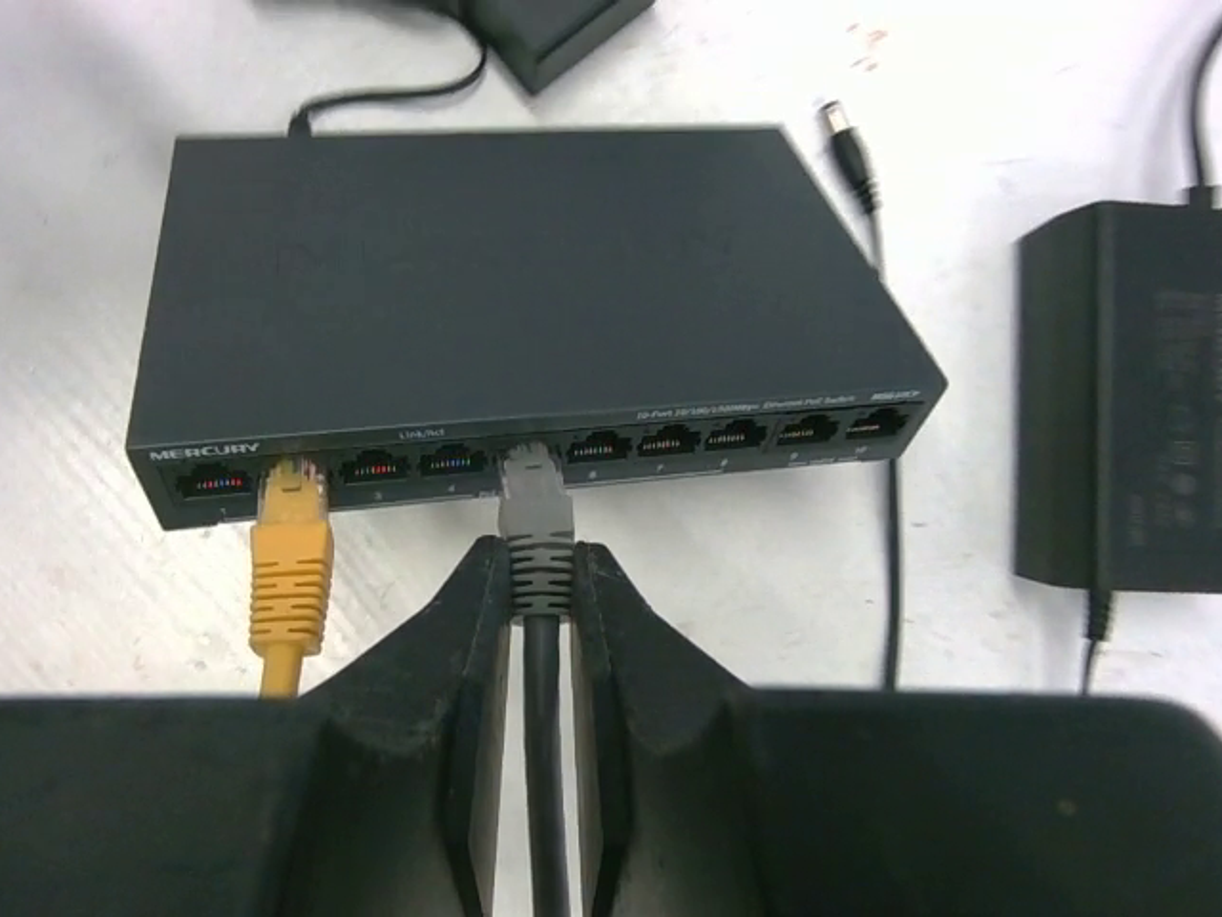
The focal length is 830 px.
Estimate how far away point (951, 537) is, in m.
0.25
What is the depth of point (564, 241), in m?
0.19
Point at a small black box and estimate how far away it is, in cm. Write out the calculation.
Location: (1150, 281)
Opposite edges: (1151, 590), (1156, 206)
Size in pixels = √((1156 − 1151)² + (590 − 206)²) = 384 px
Actual size ≈ 10.2 cm
Depth = focal length × actual size ÷ size in pixels = 830 × 10.2 ÷ 384 = 22.0 cm
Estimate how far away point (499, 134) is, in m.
0.21
